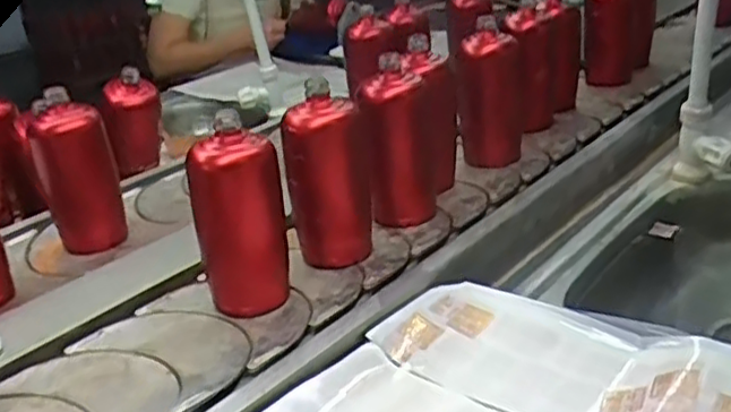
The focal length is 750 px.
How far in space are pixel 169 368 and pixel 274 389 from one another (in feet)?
0.394

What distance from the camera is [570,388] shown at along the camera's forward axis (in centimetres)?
58.1

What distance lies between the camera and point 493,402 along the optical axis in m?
0.584

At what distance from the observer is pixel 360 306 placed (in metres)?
0.703

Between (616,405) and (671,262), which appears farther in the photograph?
(671,262)

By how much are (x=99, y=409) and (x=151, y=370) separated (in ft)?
0.178

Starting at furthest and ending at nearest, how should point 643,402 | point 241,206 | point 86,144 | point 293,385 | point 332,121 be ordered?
point 86,144 → point 332,121 → point 241,206 → point 293,385 → point 643,402

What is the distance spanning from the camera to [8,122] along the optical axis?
102.6 centimetres

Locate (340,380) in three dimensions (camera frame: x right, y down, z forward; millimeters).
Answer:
(-21, 145, 622)

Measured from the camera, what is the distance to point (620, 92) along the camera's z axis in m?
1.410

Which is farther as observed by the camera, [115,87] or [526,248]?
[115,87]

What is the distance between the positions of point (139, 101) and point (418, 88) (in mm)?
465

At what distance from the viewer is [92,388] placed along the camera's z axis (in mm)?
647

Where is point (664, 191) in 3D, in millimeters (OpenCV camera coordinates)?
(375, -18, 942)

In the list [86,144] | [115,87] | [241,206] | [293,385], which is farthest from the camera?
[115,87]

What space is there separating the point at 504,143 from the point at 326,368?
49.7 cm

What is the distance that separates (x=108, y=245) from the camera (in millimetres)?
913

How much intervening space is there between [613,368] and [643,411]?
80 millimetres

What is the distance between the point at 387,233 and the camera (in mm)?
876

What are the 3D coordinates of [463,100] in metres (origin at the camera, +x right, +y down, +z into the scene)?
(0.127, -0.137, 0.972)

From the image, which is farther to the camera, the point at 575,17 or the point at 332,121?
the point at 575,17

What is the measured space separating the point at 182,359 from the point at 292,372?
0.114 meters

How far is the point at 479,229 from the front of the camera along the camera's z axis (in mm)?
809
